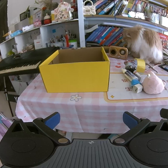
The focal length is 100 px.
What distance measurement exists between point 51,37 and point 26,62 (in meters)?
0.453

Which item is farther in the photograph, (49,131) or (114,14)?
(114,14)

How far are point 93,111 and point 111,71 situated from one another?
25.8 centimetres

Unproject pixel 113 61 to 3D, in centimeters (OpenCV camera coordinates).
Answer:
(19.0, -14.7, 59.0)

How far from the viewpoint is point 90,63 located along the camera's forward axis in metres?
0.285

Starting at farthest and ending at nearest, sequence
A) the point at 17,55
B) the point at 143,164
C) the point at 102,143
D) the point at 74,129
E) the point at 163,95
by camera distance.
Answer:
the point at 17,55 → the point at 74,129 → the point at 163,95 → the point at 102,143 → the point at 143,164

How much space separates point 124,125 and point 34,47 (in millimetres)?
1144

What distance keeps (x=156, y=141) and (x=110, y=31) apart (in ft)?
2.870

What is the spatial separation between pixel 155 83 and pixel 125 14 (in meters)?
0.695

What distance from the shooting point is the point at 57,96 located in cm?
34.7

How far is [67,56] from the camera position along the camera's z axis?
489mm

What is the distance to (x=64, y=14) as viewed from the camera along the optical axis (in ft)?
2.011

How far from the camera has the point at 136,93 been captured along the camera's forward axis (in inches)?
12.64

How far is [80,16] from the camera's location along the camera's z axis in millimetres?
626

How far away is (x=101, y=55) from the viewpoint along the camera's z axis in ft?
1.543

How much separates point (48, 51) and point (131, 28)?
2.197ft

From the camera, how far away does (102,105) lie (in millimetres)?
294

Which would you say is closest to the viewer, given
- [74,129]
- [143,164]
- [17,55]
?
[143,164]

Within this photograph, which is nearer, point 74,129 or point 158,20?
point 74,129

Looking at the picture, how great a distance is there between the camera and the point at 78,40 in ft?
3.104

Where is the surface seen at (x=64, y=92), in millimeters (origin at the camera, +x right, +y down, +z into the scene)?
(-76, 31, 360)

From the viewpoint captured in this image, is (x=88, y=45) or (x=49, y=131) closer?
(x=49, y=131)

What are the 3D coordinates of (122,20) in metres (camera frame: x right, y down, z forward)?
(0.314, -0.555, 0.652)
